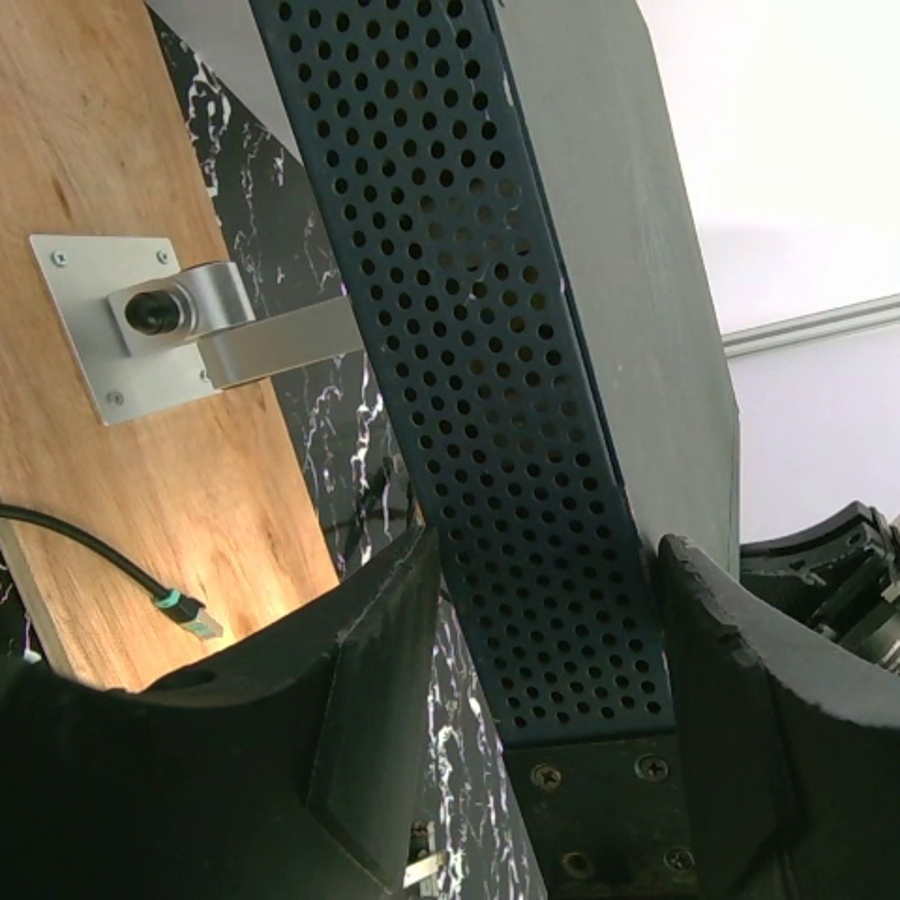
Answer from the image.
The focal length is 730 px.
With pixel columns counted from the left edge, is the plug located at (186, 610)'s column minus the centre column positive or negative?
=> Negative.
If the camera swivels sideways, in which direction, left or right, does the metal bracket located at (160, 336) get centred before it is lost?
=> Left.
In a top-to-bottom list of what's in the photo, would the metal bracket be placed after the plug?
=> No.
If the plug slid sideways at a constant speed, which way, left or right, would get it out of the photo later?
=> Right.
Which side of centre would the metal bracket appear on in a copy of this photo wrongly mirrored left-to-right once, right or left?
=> Right.
